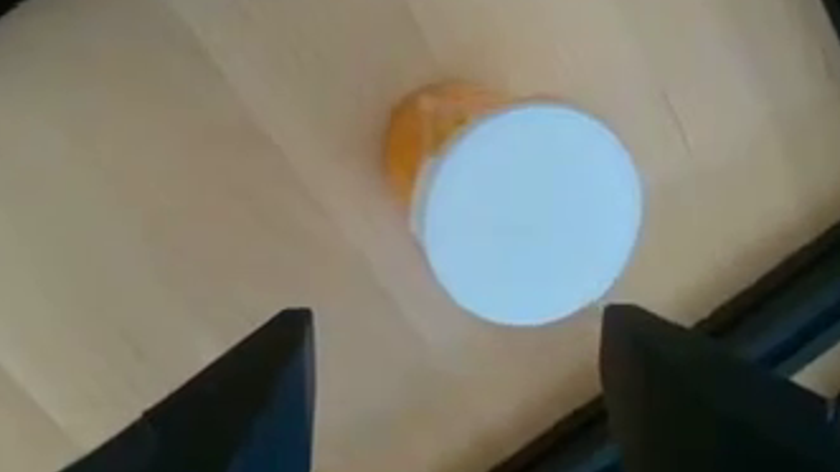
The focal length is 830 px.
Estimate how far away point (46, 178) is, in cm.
21.1
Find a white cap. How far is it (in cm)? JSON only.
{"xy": [526, 214], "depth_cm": 15.8}
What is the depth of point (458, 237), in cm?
15.8
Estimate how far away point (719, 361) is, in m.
0.09
